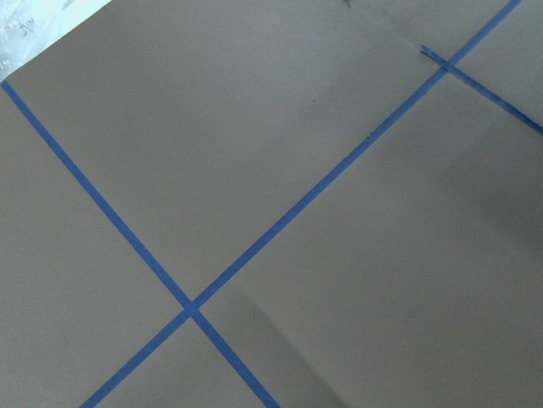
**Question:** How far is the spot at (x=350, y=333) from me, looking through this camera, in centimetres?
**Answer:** About 37.6 centimeters

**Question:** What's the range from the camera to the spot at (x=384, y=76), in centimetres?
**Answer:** About 46.8 centimeters

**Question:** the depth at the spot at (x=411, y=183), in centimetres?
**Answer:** About 42.2 centimeters

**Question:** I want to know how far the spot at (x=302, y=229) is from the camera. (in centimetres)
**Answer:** About 41.4 centimeters

